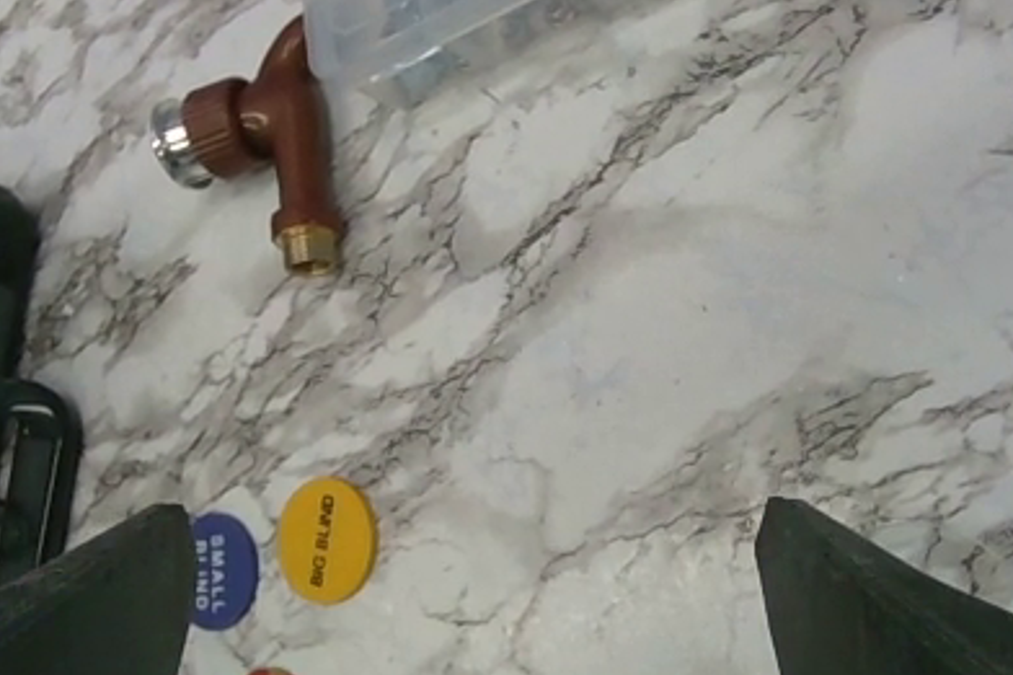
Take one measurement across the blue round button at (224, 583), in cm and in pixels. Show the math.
Physical span ≈ 4.5 cm
Edges: (224, 515), (224, 627)
Span in the image = 627 - 515 = 112 px
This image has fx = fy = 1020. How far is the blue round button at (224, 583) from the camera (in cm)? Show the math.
Depth = focal length · physical span / span in the image = 1020 · 4.5 / 112 = 41.0 cm
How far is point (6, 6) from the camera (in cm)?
55.4
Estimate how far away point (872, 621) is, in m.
0.10
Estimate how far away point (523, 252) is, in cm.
35.5
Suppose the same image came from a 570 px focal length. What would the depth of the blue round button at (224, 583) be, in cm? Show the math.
Depth = focal length · physical span / span in the image = 570 · 4.5 / 112 = 22.9 cm
